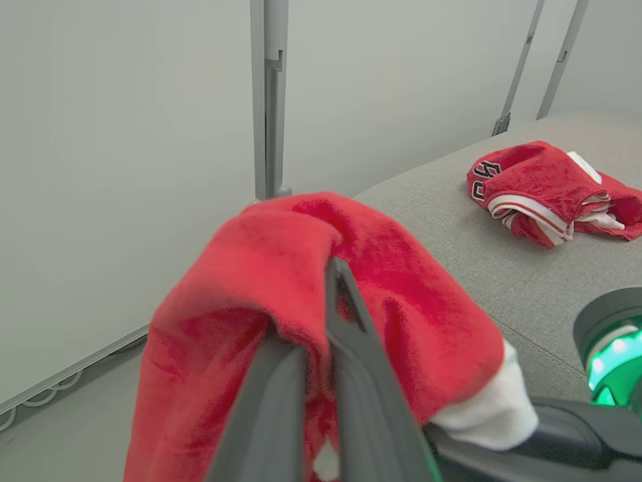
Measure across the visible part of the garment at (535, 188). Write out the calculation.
Real size ≈ 19.0 cm
Endpoints: (482, 157), (618, 236)
Apparent size = √((618 - 482)² + (236 - 157)²) = 157 px
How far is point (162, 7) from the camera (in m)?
0.505
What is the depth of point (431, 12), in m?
0.905
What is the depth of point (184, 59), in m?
0.557
